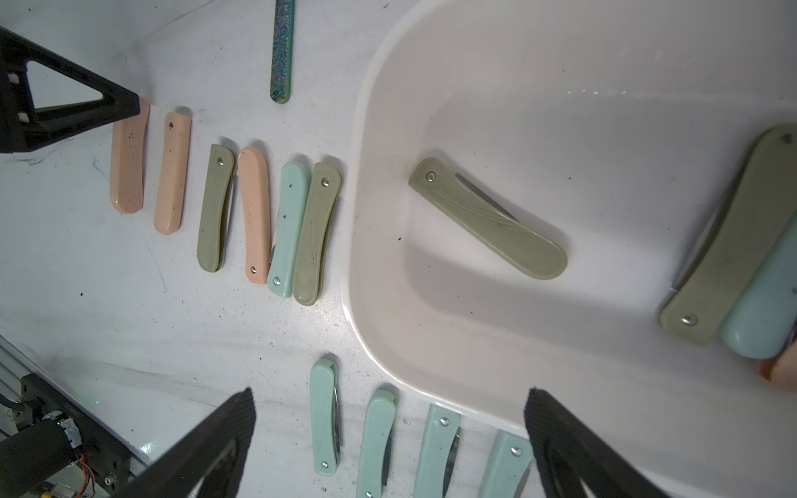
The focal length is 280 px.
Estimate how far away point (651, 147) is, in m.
0.14
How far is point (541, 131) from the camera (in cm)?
15.9
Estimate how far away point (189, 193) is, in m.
0.25
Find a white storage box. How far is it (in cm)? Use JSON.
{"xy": [370, 142], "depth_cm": 13.4}
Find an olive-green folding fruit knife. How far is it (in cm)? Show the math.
Position in the image: (486, 218)
Endpoints: (415, 168), (561, 273)
Apparent size = √((561 - 415)² + (273 - 168)²) = 180 px
Real size ≈ 10.4 cm
Depth = focal length × real size / apparent size = 280 × 10.4 / 180 = 16.2 cm
